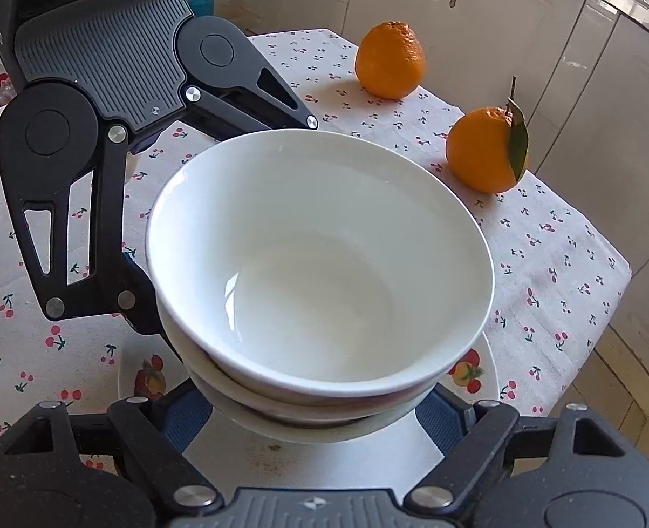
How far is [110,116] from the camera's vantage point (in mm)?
130

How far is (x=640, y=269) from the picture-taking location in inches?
30.72

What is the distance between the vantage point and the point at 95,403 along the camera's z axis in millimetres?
182

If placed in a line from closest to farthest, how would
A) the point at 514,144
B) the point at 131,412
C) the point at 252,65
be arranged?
the point at 131,412 → the point at 252,65 → the point at 514,144

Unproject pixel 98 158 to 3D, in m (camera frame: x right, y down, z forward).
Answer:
(-0.084, -0.040, 0.130)

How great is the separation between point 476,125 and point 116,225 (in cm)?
30.6

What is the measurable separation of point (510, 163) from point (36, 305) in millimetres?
374

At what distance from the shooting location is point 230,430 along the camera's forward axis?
17.7 centimetres

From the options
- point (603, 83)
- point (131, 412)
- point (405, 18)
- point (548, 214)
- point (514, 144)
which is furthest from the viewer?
point (405, 18)

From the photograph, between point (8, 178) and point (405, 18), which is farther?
point (405, 18)

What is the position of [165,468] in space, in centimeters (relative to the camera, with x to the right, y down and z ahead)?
(-2.9, 3.7, 6.2)

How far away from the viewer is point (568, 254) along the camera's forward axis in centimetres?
33.4

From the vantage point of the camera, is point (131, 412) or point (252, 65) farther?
point (252, 65)

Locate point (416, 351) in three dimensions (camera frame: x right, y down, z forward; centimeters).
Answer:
(2.8, 2.6, 11.9)

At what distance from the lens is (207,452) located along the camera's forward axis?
169 mm

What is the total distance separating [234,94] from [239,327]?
4.33 inches

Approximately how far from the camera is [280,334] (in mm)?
134

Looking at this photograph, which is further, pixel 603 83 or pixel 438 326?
pixel 603 83

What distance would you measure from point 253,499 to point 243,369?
0.109ft

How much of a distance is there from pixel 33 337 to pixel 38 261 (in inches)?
4.86

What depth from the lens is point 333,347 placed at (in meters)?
0.133

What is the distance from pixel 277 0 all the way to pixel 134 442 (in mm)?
1819

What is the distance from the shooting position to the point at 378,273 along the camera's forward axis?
14.9 centimetres
